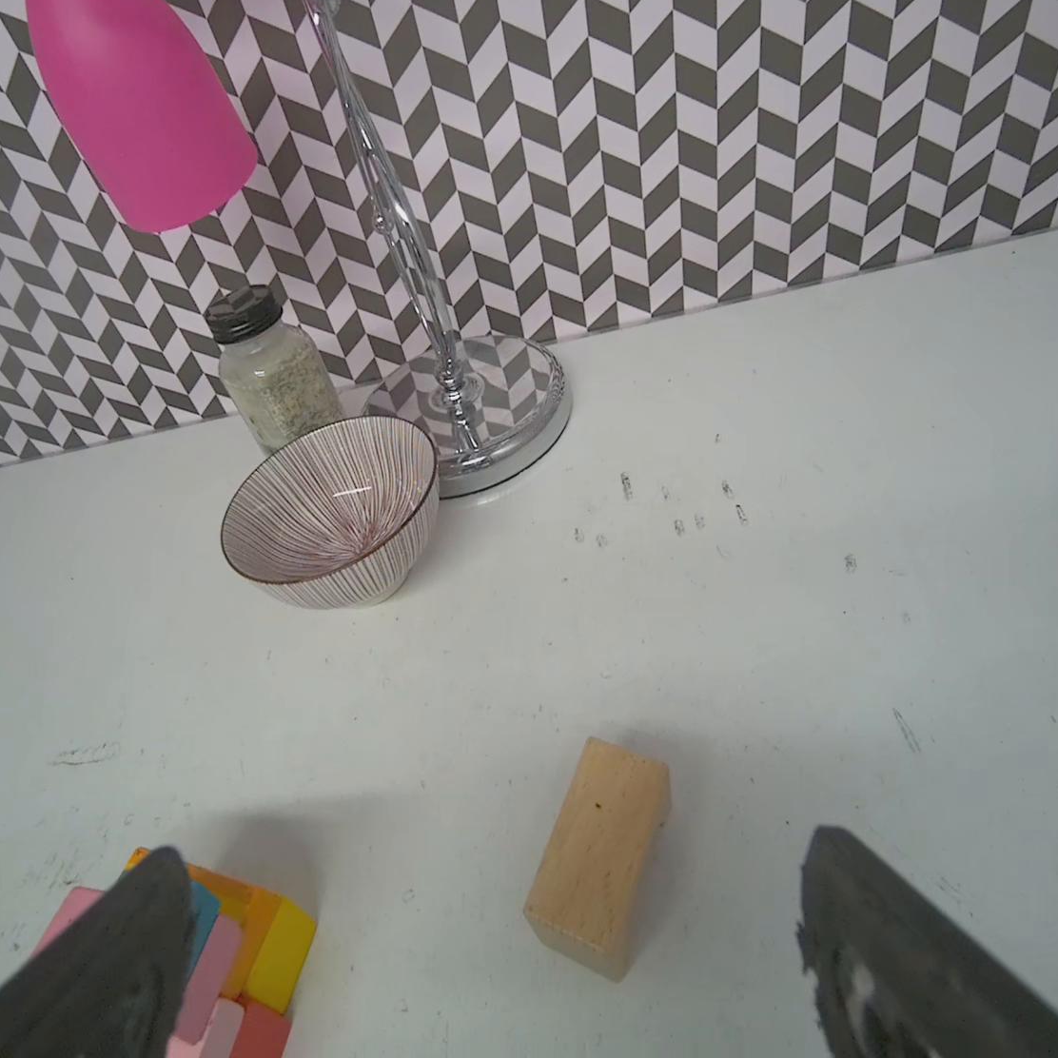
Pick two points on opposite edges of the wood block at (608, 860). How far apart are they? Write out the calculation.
Physical size ≈ 3.0 cm
Opposite edges: (547, 843), (644, 870)
Apparent size = √((644 - 547)² + (870 - 843)²) = 101 px
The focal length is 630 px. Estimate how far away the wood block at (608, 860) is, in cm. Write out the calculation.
Depth = focal length × physical size / apparent size = 630 × 3.0 / 101 = 18.7 cm
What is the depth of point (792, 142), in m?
0.425
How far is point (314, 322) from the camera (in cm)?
50.7
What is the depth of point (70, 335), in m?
0.514
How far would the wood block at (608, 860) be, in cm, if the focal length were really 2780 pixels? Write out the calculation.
Depth = focal length × physical size / apparent size = 2780 × 3.0 / 101 = 82.6 cm
